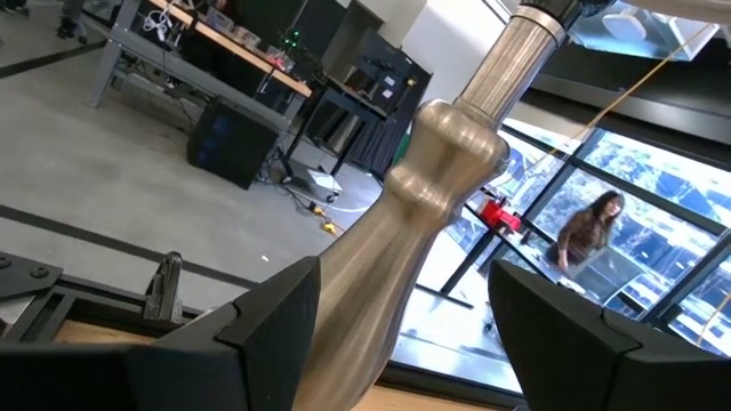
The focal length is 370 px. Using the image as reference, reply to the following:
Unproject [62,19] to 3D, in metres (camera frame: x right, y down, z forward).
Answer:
(-2.508, -1.549, 2.996)

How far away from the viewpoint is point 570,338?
0.226ft

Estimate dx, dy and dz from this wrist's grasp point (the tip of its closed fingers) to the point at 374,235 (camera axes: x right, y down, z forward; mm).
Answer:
(-8, -9, 33)

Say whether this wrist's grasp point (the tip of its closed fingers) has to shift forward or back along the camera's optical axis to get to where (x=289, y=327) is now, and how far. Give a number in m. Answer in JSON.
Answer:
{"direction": "back", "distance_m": 0.030}

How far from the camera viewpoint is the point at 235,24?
259.1 centimetres

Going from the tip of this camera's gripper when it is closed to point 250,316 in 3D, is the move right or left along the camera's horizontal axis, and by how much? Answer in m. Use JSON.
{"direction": "left", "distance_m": 0.032}

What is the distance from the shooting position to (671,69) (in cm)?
315.4

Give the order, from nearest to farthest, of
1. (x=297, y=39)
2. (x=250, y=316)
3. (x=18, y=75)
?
(x=250, y=316), (x=18, y=75), (x=297, y=39)

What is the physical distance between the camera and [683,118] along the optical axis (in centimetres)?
299.4

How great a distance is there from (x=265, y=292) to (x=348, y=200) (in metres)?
3.665

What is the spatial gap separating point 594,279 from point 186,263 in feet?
8.915

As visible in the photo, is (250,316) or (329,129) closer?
(250,316)

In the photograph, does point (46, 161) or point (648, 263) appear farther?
point (648, 263)

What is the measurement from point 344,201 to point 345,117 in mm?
805

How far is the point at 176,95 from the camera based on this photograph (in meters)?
2.644

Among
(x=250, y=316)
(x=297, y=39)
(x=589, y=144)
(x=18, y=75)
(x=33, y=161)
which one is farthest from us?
(x=589, y=144)

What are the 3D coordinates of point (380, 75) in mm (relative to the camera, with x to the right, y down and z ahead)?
(105, -1161, 3218)

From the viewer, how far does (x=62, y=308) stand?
0.767ft

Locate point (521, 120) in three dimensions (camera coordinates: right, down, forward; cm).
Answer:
(181.6, -105.6, 438.5)

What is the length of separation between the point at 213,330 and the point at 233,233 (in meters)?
2.151

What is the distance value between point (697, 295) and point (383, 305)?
3.577 metres

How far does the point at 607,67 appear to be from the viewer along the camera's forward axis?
3.462m

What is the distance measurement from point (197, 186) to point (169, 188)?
0.213 m

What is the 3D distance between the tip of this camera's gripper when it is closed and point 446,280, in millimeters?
3379

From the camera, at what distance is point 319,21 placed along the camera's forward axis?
2.936 m

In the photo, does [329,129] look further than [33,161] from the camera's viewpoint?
Yes

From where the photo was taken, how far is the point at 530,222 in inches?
157.15
